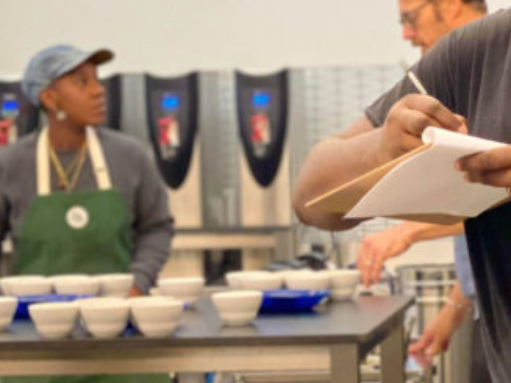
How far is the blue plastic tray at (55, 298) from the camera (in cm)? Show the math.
Edge pixels: (16, 303), (92, 294)
Physical size ≈ 19.8 cm
Size in pixels = √((92 − 16)² + (303 − 294)²) = 77 px
Focal length ≈ 1270 px
Depth = focal length × physical size / size in pixels = 1270 × 19.8 / 77 = 326.6 cm
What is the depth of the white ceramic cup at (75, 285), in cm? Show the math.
Edge pixels: (52, 285), (100, 285)
Physical size ≈ 12.7 cm
Size in pixels = 100 − 52 = 48 px
Depth = focal length × physical size / size in pixels = 1270 × 12.7 / 48 = 336.0 cm
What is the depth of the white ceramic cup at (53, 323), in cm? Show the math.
Edge pixels: (28, 311), (78, 311)
Physical size ≈ 11.3 cm
Size in pixels = 78 − 28 = 50 px
Depth = focal length × physical size / size in pixels = 1270 × 11.3 / 50 = 287.0 cm
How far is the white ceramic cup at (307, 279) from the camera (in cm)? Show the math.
Edge pixels: (283, 278), (330, 281)
Physical size ≈ 12.8 cm
Size in pixels = √((330 − 283)² + (281 − 278)²) = 47 px
Depth = focal length × physical size / size in pixels = 1270 × 12.8 / 47 = 345.9 cm
